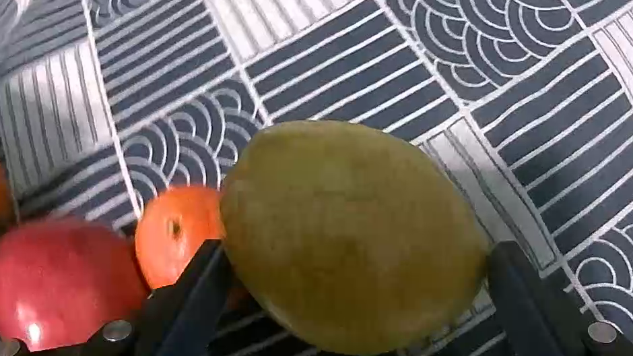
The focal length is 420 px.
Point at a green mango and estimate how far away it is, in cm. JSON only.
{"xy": [353, 236], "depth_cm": 9.6}
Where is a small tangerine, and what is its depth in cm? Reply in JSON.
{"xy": [175, 234], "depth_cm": 12.1}
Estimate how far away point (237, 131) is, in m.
0.18
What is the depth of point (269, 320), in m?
0.14
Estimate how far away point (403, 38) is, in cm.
18.6
